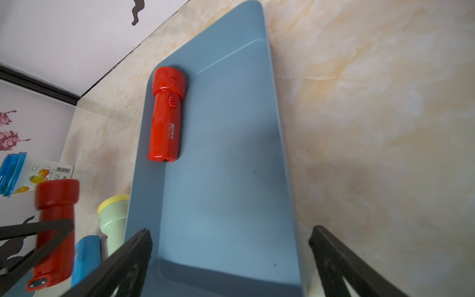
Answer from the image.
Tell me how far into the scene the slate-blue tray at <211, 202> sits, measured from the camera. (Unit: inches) About 7.2 inches
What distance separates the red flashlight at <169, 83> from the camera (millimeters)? About 220 millimeters
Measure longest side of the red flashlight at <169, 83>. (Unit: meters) About 0.119 meters
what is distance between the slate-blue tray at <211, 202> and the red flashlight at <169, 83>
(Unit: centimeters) About 15.3 centimeters
